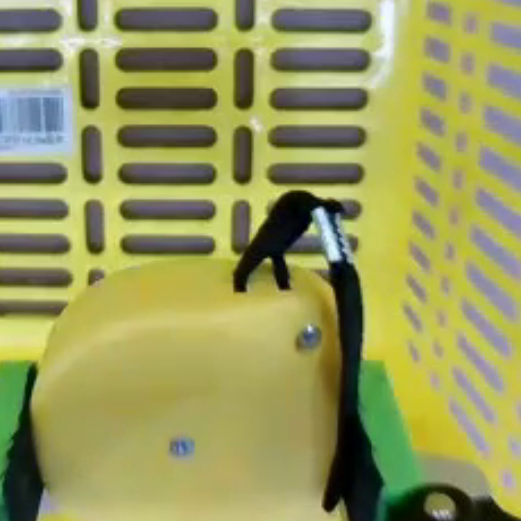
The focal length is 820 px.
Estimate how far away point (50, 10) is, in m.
0.277
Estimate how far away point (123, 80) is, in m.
0.282
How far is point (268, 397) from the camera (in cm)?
12.4
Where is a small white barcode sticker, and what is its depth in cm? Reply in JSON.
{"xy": [7, 123], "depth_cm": 28.7}
